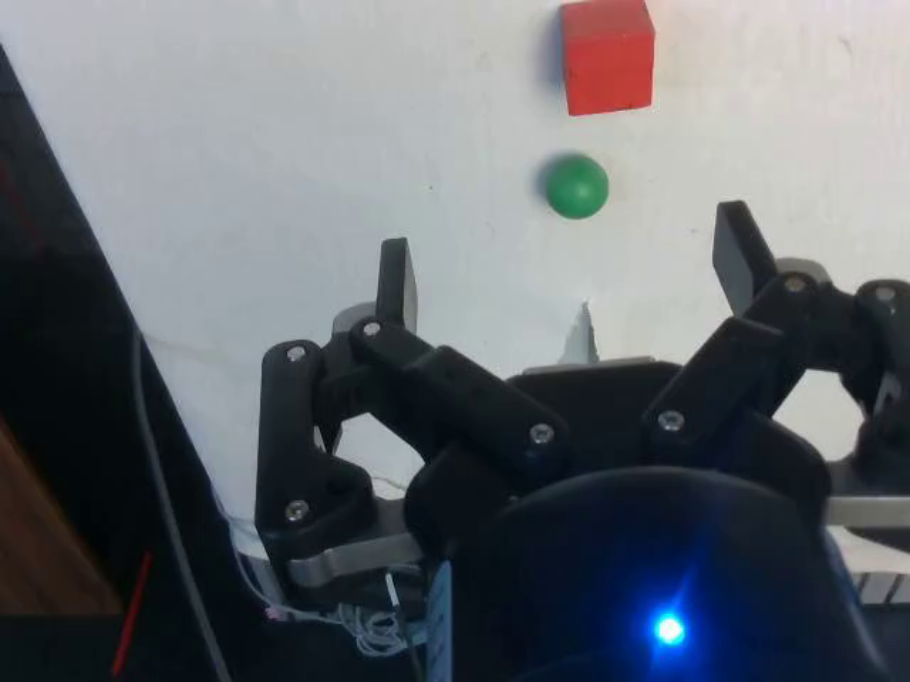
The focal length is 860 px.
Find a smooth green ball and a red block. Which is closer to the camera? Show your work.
Smooth green ball: at (576, 181), depth ≈ 58.1 cm
Red block: at (607, 34), depth ≈ 49.5 cm
Depths: 49.5 < 58.1
Closer to the camera: red block
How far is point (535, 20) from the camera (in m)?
0.54
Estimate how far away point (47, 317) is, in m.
1.48
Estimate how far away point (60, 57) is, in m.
0.56
